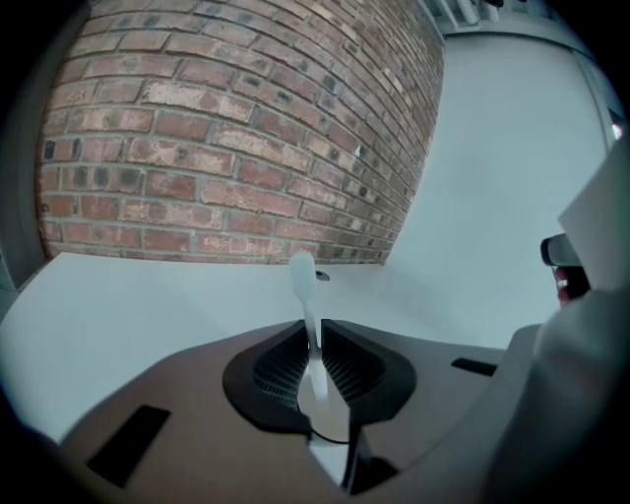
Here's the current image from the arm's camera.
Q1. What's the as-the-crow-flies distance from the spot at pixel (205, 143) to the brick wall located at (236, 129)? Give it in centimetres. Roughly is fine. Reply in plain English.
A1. From the spot at pixel (205, 143) to the brick wall located at (236, 129) it is 7 centimetres.

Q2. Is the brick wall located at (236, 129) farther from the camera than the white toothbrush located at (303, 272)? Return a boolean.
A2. true

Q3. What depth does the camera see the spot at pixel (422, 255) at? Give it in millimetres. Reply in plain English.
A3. The camera is separated from the spot at pixel (422, 255) by 703 millimetres.

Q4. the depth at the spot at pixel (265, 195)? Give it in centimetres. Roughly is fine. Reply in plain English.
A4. Relative to the camera, the spot at pixel (265, 195) sits at a depth of 33 centimetres.

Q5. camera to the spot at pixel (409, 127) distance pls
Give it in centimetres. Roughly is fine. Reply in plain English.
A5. The range from the camera to the spot at pixel (409, 127) is 47 centimetres.

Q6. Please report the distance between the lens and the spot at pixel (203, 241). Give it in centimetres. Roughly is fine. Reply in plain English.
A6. From the viewpoint of this photo, the spot at pixel (203, 241) is 29 centimetres away.

